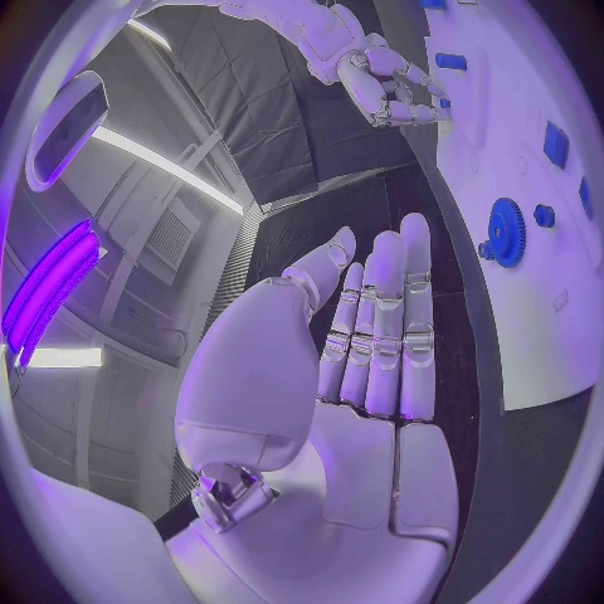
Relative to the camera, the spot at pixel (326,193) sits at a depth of 117.0 centimeters.
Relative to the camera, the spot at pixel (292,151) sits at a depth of 102.2 centimeters.
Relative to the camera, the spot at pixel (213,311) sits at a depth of 126.0 centimeters.
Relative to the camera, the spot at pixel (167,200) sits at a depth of 116.4 centimeters.
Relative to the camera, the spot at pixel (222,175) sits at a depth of 200.9 centimeters.
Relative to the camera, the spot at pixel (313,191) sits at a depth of 125.5 centimeters.
